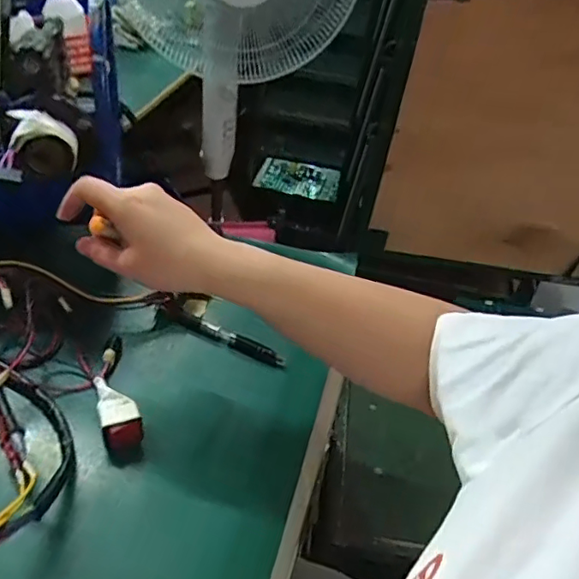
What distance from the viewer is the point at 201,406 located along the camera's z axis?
0.513m

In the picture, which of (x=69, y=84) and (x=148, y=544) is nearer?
(x=148, y=544)

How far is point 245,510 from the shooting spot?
1.462ft

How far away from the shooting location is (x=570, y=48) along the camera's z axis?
2.158 ft

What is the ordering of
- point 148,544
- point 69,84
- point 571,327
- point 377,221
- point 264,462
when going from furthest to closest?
point 377,221
point 69,84
point 264,462
point 148,544
point 571,327

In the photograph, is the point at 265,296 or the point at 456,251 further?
the point at 456,251

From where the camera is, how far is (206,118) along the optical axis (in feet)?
3.361

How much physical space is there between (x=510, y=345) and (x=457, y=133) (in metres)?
0.525

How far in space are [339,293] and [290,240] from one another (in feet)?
3.045

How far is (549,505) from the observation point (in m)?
0.250

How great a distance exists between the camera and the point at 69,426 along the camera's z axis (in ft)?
1.535

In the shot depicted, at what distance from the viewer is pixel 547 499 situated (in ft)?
0.828

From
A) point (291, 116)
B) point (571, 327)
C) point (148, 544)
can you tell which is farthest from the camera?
point (291, 116)

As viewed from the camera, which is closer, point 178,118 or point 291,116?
point 291,116

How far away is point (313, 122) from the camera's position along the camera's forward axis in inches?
49.83

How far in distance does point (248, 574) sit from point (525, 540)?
0.769ft

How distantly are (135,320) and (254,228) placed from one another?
52.0cm

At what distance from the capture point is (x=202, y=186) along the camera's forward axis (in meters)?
1.333

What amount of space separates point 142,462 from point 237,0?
0.712 meters

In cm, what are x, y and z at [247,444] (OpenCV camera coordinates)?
(-3.7, 13.8, 49.9)

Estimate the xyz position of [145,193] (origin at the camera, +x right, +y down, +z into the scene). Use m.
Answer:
(-0.109, -0.073, 0.423)

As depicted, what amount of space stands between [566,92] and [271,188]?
2.687ft

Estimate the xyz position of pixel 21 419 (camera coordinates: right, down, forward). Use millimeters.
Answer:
(-223, 108, 467)
